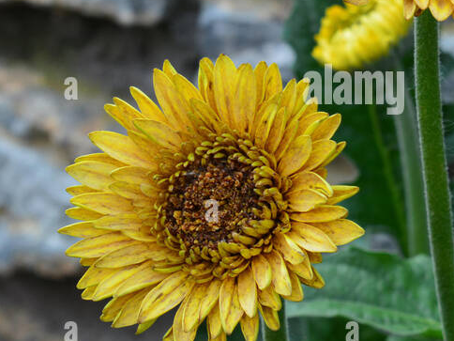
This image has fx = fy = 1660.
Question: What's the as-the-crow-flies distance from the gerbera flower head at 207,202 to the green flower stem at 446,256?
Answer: Roughly 7.1 cm in a straight line.

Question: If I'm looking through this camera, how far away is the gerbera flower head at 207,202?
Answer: It's roughly 46.1 cm from the lens.

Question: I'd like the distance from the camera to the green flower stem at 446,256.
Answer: The depth is 47.7 cm.

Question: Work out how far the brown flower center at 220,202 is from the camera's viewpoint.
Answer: Looks like 46.1 cm.

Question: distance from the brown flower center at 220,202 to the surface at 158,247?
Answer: Just about 2.2 cm.

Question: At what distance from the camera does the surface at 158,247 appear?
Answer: Somewhere near 46.5 cm.

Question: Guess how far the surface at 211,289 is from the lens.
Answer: Depth: 45.8 cm.

